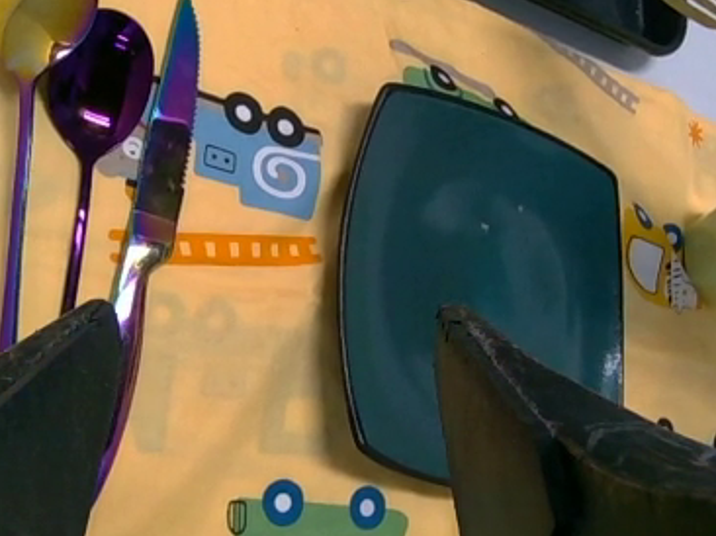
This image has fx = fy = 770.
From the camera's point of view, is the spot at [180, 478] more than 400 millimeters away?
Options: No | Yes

No

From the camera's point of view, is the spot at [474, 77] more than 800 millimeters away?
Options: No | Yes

No

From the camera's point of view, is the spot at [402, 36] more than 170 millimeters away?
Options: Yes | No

Yes

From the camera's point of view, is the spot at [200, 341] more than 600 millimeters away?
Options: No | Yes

No

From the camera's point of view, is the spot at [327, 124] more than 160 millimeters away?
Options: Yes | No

Yes

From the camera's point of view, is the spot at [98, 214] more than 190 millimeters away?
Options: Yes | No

Yes

